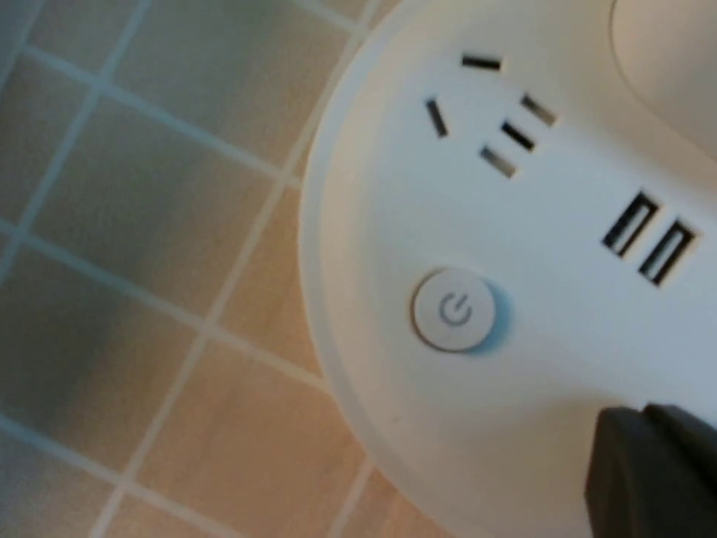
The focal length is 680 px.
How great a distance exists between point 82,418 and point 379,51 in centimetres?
10.3

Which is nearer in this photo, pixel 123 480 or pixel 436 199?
pixel 436 199

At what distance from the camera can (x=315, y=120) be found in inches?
6.26

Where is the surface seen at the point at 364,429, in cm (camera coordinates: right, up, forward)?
(0.1, -3.0, 12.8)

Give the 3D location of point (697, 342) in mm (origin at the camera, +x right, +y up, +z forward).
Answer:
(64, -14, 125)

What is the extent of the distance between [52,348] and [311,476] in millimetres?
65

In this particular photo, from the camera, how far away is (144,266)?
0.512 feet

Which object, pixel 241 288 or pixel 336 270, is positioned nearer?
pixel 336 270

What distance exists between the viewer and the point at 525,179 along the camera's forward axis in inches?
5.03

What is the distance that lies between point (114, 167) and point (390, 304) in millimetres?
76

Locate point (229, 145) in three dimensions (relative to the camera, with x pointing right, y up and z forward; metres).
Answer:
(-0.030, 0.029, 0.158)

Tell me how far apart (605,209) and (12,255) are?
0.128m

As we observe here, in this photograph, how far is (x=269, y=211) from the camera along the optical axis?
6.20 inches

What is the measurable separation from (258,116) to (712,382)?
0.111 m

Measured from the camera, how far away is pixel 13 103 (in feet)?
0.520

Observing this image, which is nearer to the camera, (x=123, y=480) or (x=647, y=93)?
(x=647, y=93)

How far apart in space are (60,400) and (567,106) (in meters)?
0.125

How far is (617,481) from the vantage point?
0.336 ft

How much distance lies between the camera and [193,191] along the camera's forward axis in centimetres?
15.8

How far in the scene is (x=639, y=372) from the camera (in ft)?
0.409

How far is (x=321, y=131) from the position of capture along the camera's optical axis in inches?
5.23
